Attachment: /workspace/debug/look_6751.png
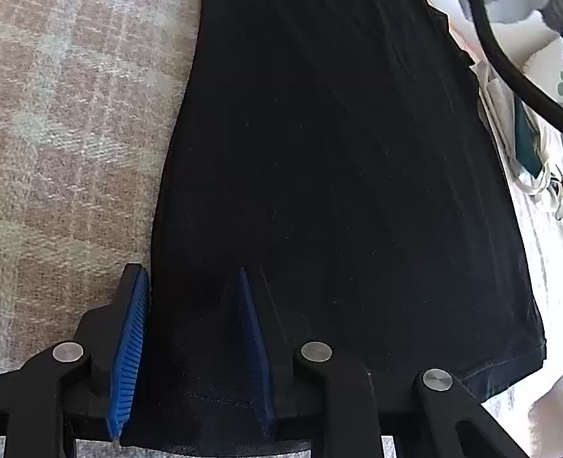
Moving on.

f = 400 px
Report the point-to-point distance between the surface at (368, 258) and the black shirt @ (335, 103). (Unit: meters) 0.093 m
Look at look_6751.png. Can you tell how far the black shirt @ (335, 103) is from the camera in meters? 0.230 m
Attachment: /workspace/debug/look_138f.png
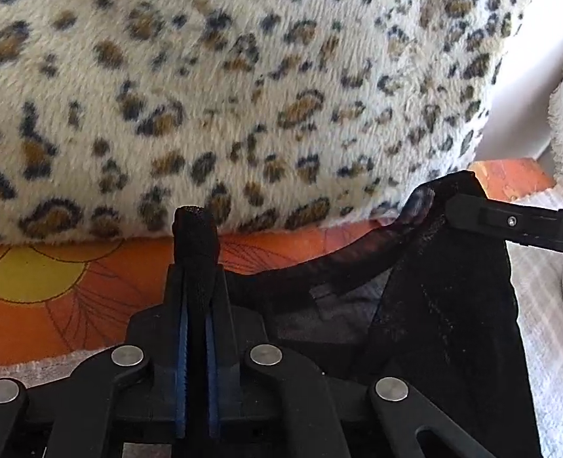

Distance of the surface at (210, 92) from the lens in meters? 0.149 m
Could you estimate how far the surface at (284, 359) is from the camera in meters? 0.073 m
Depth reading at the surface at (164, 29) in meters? 0.125 m
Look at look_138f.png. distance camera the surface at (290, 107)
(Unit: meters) 0.175 m
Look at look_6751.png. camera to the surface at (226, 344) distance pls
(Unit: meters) 0.133 m
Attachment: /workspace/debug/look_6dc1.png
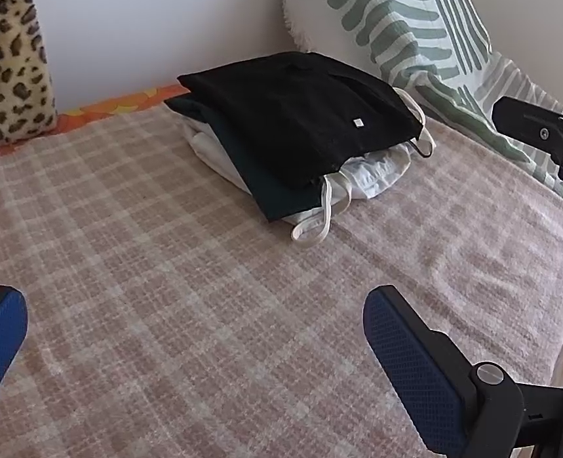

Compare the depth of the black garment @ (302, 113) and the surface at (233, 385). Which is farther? the black garment @ (302, 113)
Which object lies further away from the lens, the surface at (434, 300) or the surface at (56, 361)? the surface at (434, 300)
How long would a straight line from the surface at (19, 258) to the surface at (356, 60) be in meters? 0.681 m
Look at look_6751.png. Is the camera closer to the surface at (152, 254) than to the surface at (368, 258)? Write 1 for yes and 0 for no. 1
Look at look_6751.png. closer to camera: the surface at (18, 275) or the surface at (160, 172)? the surface at (18, 275)
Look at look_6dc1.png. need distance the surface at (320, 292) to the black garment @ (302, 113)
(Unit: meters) 0.180 m
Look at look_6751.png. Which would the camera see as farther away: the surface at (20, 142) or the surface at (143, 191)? the surface at (143, 191)
